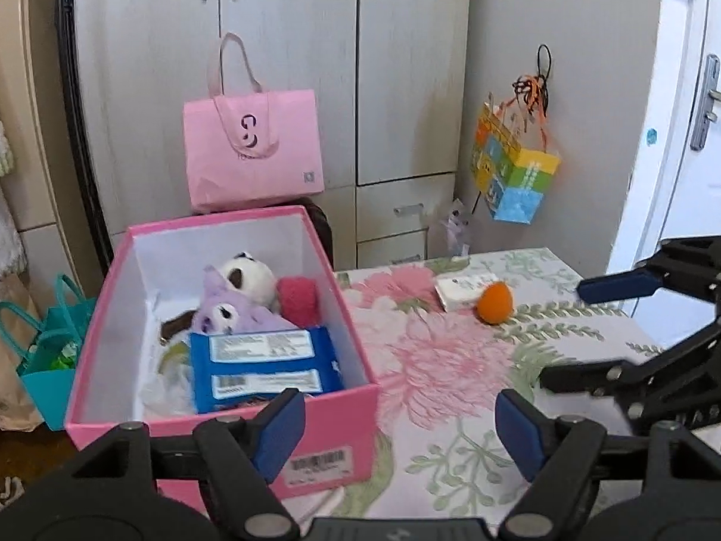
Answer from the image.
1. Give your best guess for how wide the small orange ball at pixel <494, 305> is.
Somewhere near 0.047m.
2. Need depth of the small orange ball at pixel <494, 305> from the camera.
Depth: 0.488m.
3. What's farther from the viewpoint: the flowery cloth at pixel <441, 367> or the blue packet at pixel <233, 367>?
Farther: the flowery cloth
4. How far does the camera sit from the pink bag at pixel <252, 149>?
Looks like 0.939m.
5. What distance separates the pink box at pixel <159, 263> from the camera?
Roughly 0.456m.
